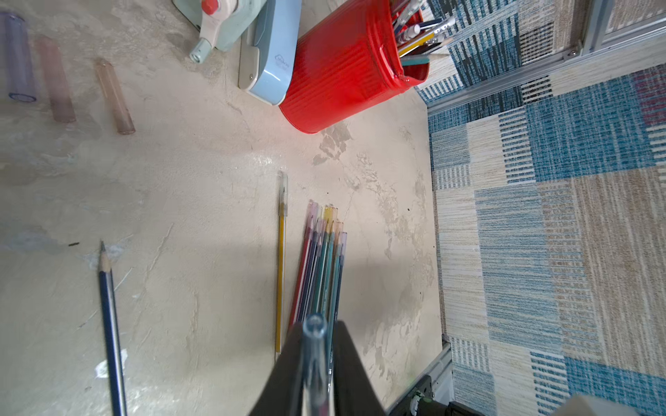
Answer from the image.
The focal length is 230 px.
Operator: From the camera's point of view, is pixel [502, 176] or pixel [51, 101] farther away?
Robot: pixel [502, 176]
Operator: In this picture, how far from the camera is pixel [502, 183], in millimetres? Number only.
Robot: 651
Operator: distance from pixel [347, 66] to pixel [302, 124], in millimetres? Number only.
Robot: 92
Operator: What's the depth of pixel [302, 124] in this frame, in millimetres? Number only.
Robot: 293
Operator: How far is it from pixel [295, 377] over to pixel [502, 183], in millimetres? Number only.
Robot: 786
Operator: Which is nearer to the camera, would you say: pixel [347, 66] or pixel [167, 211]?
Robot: pixel [167, 211]
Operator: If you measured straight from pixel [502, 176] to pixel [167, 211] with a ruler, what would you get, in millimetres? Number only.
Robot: 791
